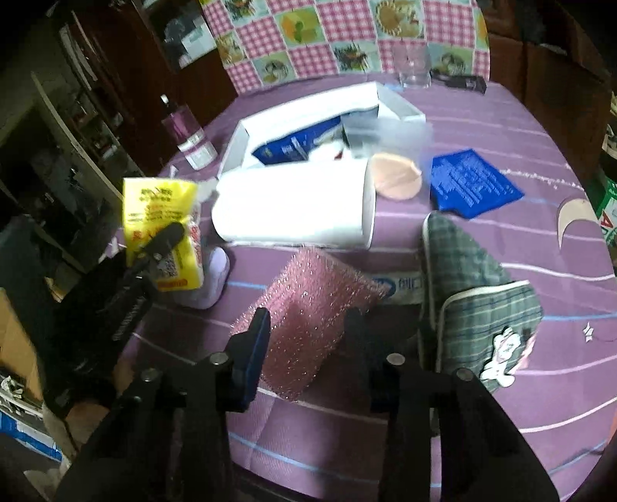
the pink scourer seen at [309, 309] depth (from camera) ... 6.5 in
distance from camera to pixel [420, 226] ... 7.4 in
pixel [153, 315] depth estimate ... 9.0 in
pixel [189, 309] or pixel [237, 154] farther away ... pixel [237, 154]
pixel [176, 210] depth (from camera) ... 6.8 in
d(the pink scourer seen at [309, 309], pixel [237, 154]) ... 11.2 in
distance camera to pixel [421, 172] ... 6.8 in
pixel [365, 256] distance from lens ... 7.5 in
